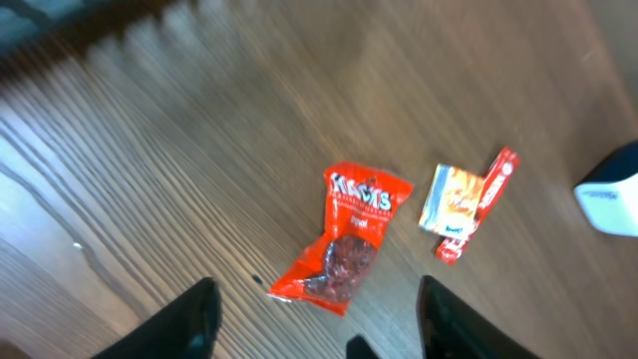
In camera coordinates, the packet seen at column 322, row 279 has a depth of 0.299 meters.
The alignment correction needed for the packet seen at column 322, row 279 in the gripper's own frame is 0.003 meters right and 0.142 meters down.
